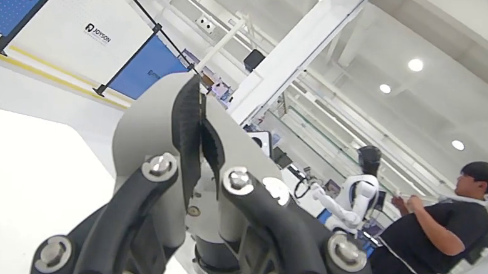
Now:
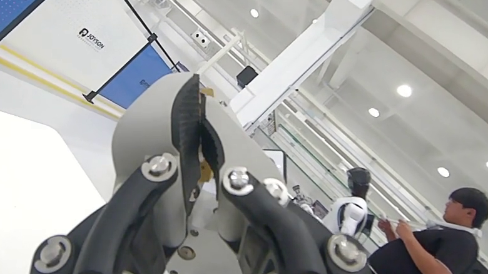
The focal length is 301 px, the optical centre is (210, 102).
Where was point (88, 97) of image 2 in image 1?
[99, 91]
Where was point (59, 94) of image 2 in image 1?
[70, 90]
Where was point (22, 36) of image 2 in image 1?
[30, 36]
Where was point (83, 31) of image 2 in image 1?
[89, 26]
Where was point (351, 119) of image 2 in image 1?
[362, 96]
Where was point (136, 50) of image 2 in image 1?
[141, 41]
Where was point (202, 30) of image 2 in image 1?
[206, 16]
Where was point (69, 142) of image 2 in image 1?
[83, 136]
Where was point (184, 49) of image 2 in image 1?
[190, 35]
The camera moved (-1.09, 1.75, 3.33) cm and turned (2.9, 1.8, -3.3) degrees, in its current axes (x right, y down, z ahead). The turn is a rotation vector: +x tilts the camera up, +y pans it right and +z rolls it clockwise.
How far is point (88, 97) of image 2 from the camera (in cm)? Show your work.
Match in image 1: (99, 91)
Lens distortion: small
Without the rotation = (99, 91) rotated by (-2.9, -1.8, 3.3) degrees = (89, 99)
Disparity in y = 99 − 97 = 2 px, too small to triangulate
Estimated depth ≈ 361.1 cm
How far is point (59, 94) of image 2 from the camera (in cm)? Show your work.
Match in image 1: (70, 90)
Lens distortion: small
Without the rotation = (70, 90) rotated by (-2.9, -1.8, 3.3) degrees = (59, 97)
Disparity in y = 97 − 94 = 3 px, too small to triangulate
Estimated depth ≈ 292.6 cm
